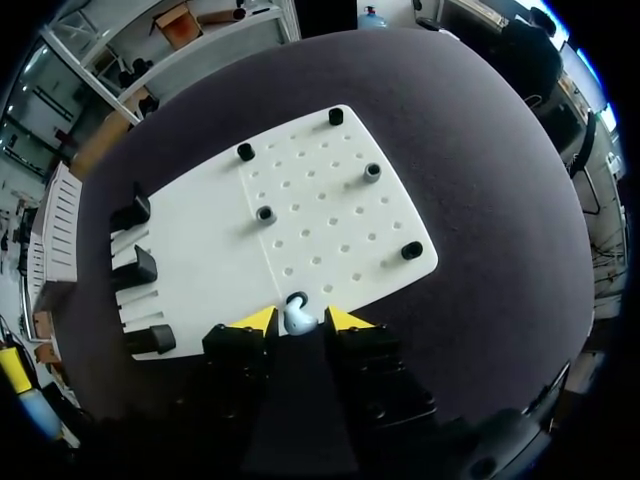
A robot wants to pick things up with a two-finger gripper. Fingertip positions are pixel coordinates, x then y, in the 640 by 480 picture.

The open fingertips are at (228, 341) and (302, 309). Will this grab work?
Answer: No

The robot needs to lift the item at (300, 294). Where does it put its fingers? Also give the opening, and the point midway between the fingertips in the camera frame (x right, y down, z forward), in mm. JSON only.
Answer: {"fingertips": [[276, 327], [325, 291]], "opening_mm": 39, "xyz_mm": [-4, 48, 124]}

